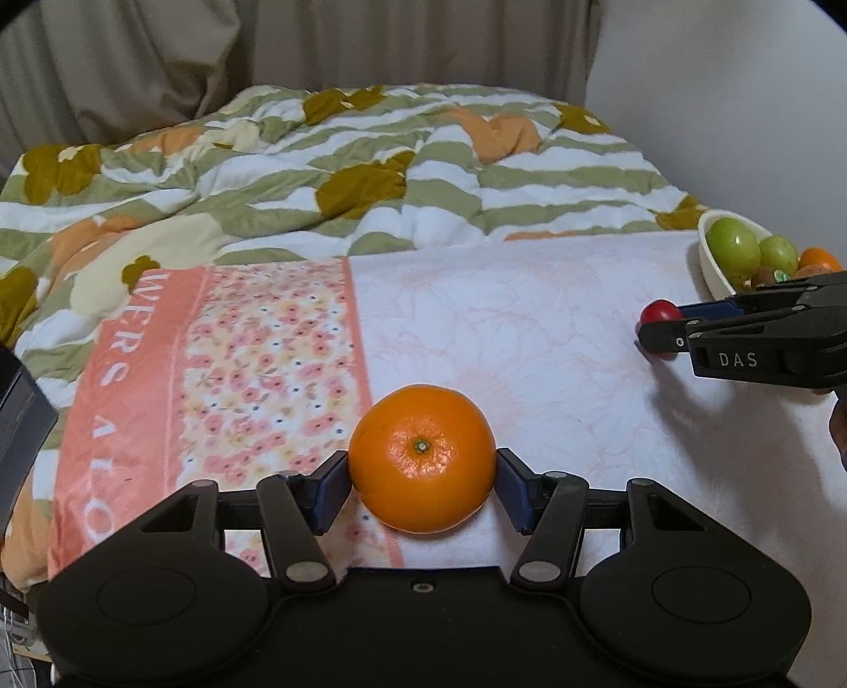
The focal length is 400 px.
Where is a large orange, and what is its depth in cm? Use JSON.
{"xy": [422, 450], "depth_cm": 13.3}
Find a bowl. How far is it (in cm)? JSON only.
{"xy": [719, 285], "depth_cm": 23.1}
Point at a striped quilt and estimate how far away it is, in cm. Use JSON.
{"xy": [284, 175], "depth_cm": 61.3}
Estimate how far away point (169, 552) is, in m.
0.06
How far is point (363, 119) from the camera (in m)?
0.79
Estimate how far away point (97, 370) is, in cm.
19.1
